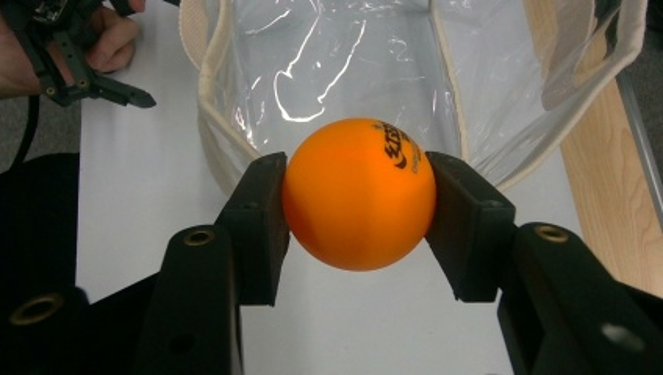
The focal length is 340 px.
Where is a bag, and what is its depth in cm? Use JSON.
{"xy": [479, 72], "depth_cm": 37.0}
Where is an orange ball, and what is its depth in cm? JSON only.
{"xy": [357, 197], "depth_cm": 8.4}
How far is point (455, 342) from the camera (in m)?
0.315
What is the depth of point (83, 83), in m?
0.262
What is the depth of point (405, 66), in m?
0.371
